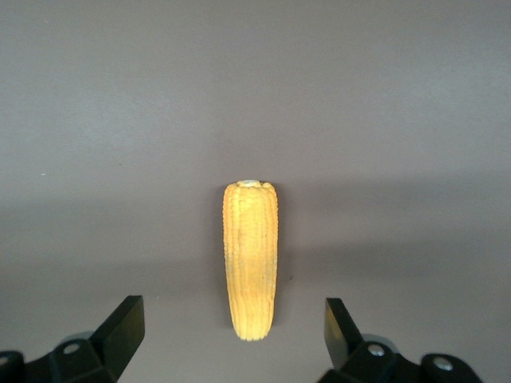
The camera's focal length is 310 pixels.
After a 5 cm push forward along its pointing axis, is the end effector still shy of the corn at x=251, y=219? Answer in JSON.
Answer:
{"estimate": true}
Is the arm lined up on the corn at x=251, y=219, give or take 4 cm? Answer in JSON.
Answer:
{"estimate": true}
